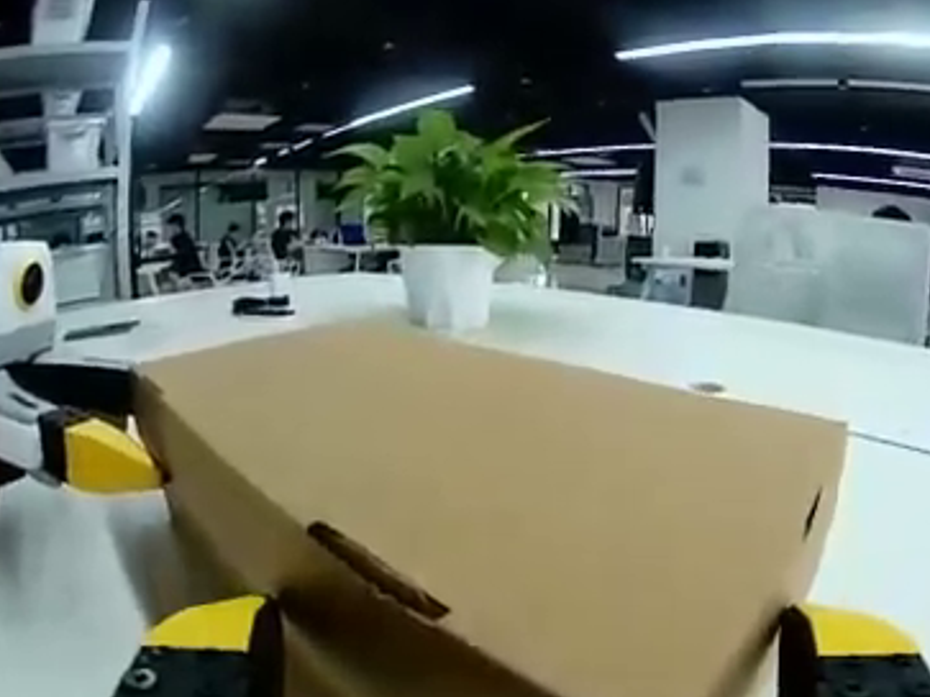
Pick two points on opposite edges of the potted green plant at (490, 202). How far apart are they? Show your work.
True size ≈ 27.1 cm
Edge pixels: (396, 245), (557, 172)
Size in pixels = √((557 - 396)² + (245 - 172)²) = 177 px
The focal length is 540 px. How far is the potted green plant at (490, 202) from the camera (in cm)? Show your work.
Distance from the camera = focal length · true size / size in pixels = 540 · 27.1 / 177 = 82.7 cm
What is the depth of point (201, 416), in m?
0.170
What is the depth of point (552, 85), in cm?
473.6
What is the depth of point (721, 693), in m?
0.073
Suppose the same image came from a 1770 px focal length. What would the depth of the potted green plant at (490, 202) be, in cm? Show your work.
Distance from the camera = focal length · true size / size in pixels = 1770 · 27.1 / 177 = 271.0 cm
